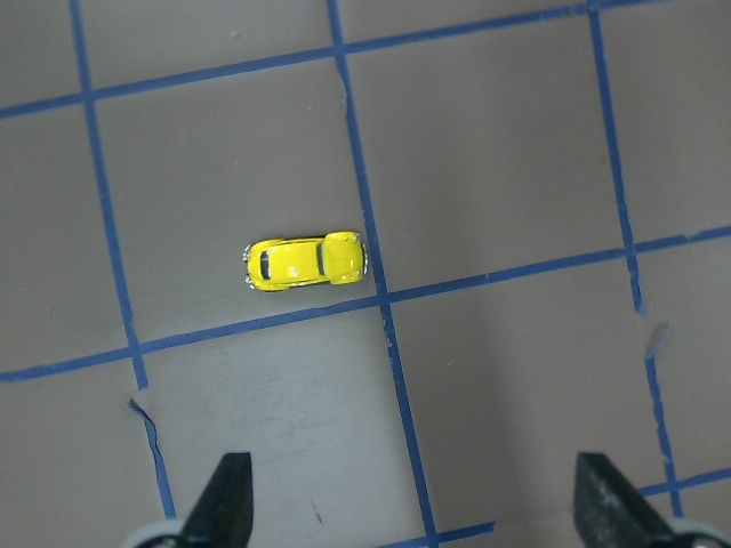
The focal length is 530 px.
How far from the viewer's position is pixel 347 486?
0.486 metres

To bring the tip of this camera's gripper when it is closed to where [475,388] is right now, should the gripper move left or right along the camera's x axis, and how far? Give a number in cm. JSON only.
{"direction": "right", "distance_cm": 8.5}

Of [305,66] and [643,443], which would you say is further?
[643,443]

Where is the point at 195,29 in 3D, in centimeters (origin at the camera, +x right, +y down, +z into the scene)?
(-15.2, -21.3, 45.9)

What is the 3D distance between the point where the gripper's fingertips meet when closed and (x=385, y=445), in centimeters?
34.1

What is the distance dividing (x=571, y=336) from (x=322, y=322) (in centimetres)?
22.9

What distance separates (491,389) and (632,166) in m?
0.241

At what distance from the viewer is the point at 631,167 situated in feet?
1.578

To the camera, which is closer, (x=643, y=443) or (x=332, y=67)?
(x=332, y=67)

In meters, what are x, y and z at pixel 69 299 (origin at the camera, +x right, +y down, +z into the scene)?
(-0.267, 0.024, 0.467)

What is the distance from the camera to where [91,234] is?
465mm

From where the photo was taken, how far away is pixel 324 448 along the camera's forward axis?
484 mm

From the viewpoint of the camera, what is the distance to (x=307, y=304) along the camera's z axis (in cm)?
47.7

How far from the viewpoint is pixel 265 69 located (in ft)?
1.520

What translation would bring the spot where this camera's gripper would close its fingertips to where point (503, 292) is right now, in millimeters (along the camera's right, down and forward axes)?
(109, -40, 322)

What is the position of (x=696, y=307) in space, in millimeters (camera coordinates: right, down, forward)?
(303, 32, 491)

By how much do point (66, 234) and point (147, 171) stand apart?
90mm

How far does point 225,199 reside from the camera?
46.9 cm

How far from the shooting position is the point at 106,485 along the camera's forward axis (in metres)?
0.477

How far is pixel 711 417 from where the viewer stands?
1.631 ft

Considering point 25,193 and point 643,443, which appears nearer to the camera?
point 25,193

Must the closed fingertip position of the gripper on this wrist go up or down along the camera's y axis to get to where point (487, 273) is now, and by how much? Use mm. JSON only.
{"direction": "up", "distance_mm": 58}

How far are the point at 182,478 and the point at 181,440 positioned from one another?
3.6cm

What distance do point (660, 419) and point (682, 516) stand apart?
0.098 meters

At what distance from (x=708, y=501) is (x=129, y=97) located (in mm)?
652
